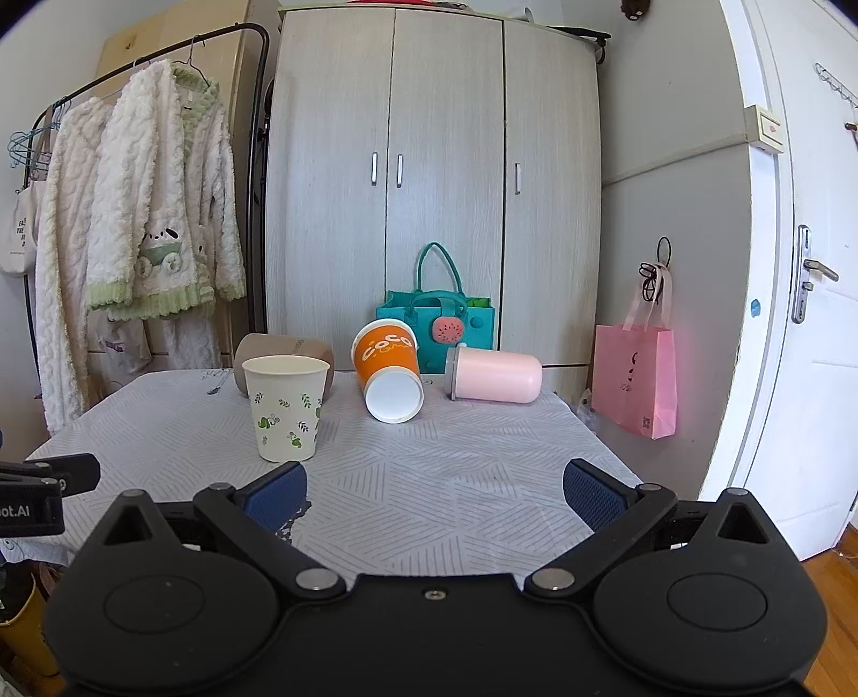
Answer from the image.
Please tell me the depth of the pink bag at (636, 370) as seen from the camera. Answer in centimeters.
Its depth is about 94.5 cm.
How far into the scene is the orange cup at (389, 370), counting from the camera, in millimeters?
Close to 401 mm.
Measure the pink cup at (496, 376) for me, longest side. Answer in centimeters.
close to 11.8 cm
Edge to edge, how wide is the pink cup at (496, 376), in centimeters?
Somewhere near 6.1 cm.
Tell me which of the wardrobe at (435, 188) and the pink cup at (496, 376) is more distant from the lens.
The wardrobe is further.
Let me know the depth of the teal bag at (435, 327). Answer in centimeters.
Close to 97.3 cm.
